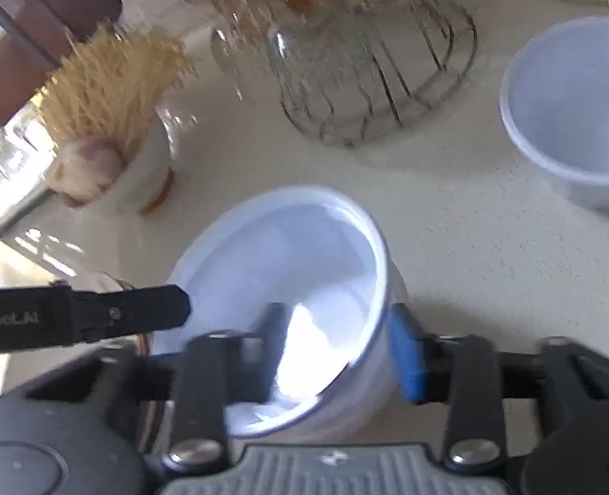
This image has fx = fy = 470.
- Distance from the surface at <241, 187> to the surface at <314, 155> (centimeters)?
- 6.6 centimeters
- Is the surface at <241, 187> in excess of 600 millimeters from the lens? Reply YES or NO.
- NO
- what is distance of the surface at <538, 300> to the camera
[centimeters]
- 22.3 centimeters
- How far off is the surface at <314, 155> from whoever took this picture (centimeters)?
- 34.8 centimeters
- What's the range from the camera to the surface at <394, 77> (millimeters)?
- 337 millimeters
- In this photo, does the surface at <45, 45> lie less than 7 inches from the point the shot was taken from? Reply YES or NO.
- NO
